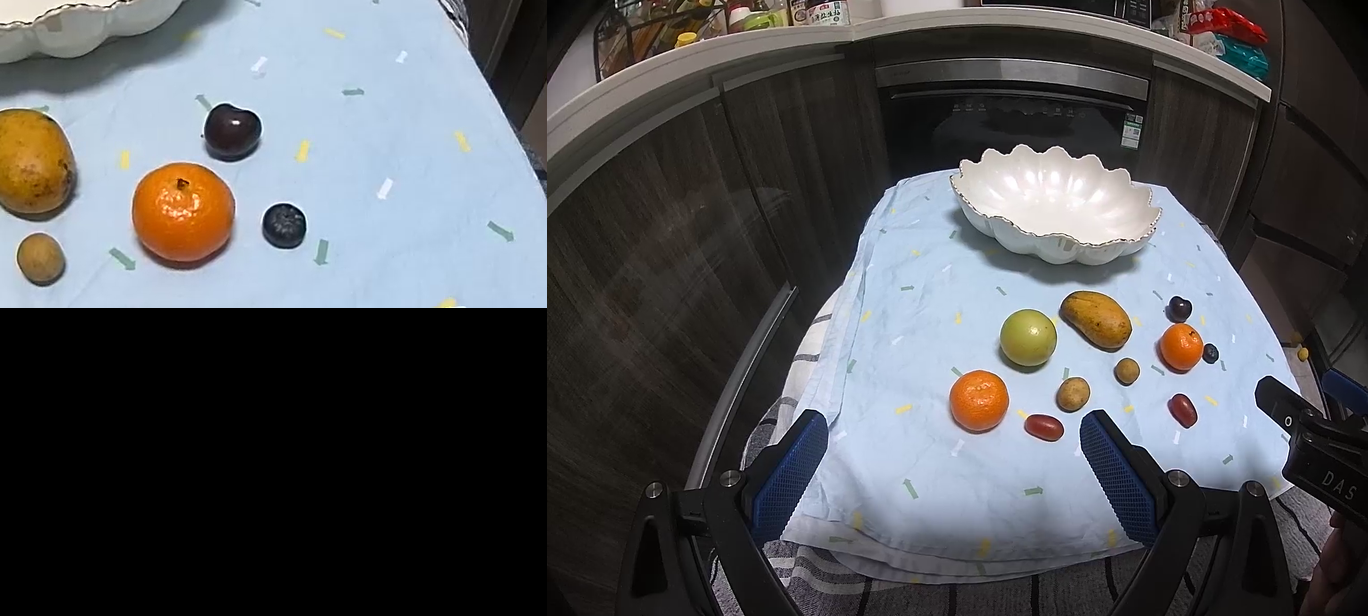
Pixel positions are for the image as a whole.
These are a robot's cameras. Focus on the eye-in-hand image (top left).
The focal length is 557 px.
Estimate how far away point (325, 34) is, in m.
0.37
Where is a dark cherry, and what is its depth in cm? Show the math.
Position in the image: (232, 132)
Edge pixels: (205, 129), (260, 138)
Apparent size = √((260 - 205)² + (138 - 129)²) = 56 px
Real size ≈ 2.9 cm
Depth = focal length · real size / apparent size = 557 · 2.9 / 56 = 28.8 cm
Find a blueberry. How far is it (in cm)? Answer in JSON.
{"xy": [283, 225], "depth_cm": 25.6}
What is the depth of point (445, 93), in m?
0.32
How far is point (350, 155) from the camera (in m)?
0.29
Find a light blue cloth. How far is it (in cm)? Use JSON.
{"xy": [379, 256], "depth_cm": 25.2}
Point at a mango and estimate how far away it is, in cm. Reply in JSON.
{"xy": [23, 161], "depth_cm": 25.7}
